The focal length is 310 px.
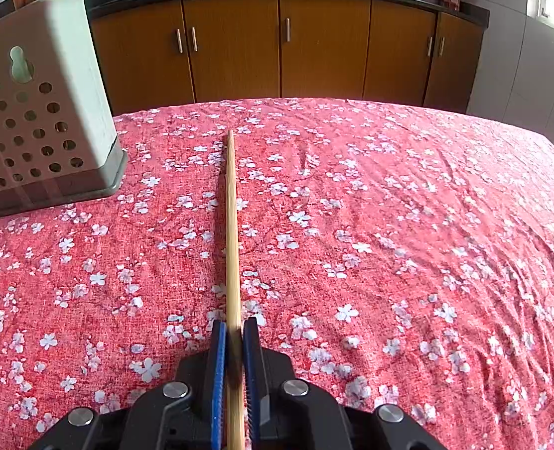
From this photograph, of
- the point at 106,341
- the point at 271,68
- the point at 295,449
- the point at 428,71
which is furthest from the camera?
the point at 428,71

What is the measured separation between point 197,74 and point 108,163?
45.70 inches

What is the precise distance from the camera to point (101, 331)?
12.0cm

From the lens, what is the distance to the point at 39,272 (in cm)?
14.1

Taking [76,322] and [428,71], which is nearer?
[76,322]

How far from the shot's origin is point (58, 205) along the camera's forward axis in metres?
0.185

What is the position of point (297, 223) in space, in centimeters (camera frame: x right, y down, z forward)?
(1.2, -0.1, 17.8)

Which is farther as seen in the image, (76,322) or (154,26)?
(154,26)

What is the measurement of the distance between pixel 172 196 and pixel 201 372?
0.133m

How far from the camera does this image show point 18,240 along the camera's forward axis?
158mm

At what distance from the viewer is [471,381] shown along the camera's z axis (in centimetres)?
11.0

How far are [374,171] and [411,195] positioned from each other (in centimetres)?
3.3

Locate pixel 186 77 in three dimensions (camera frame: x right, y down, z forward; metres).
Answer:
(-0.360, -0.636, 1.160)

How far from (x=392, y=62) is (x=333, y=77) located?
1.068 ft

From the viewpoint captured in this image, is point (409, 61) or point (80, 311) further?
point (409, 61)

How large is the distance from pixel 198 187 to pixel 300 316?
111mm

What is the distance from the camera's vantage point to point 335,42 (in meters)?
1.177

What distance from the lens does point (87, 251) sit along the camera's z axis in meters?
0.155

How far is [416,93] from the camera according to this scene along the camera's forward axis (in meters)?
1.421

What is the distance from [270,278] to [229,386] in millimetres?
59

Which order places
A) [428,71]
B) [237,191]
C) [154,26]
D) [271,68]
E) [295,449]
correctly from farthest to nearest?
[428,71] → [271,68] → [154,26] → [237,191] → [295,449]

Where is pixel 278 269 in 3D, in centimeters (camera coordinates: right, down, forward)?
(0.1, 2.2, 15.3)

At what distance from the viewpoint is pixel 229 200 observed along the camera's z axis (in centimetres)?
18.0
